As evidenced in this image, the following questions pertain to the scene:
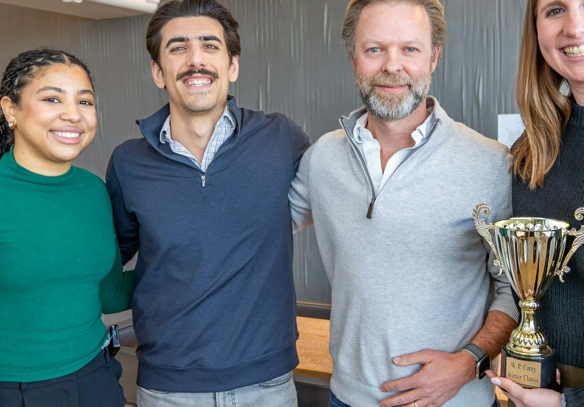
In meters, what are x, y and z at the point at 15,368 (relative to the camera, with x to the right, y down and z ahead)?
(-0.54, 0.32, 1.36)

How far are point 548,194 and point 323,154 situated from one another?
1.80ft

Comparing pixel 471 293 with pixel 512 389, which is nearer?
pixel 512 389

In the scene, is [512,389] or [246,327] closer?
[512,389]

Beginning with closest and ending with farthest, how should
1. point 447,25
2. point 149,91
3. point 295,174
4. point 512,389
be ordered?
point 512,389, point 295,174, point 447,25, point 149,91

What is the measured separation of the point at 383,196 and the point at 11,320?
784 mm

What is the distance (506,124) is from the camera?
2.72m

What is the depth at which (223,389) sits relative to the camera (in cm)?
155

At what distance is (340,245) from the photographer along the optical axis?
151 centimetres

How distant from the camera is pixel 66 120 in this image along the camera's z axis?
1461 mm

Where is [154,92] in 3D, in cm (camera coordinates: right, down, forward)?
(-71, -57, 370)

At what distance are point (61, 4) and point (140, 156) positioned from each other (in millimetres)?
2164

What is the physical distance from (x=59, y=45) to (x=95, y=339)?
3.00 m

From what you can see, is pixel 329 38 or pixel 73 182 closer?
pixel 73 182

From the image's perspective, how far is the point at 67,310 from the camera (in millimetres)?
1422

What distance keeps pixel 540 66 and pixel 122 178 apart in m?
0.96

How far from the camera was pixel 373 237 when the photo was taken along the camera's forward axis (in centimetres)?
145

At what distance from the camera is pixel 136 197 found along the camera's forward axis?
1628mm

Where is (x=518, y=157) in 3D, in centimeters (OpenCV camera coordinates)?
(44, -9, 135)

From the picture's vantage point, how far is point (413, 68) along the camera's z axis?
4.91 feet

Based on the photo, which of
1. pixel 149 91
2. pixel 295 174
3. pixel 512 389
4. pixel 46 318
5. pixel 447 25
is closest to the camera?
pixel 512 389

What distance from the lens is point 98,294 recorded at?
1575 millimetres

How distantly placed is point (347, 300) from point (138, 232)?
546 mm
